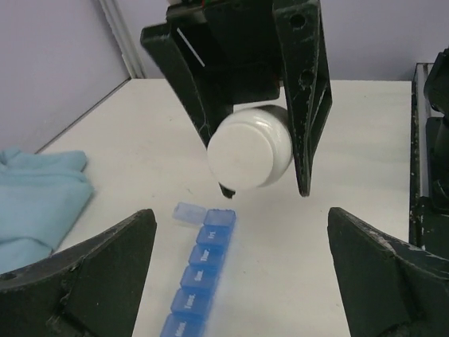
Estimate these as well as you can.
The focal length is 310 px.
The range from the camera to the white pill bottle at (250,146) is 16.8 cm.
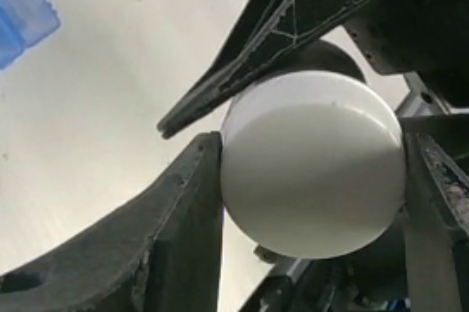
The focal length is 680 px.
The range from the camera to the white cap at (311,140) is 13.1 cm.
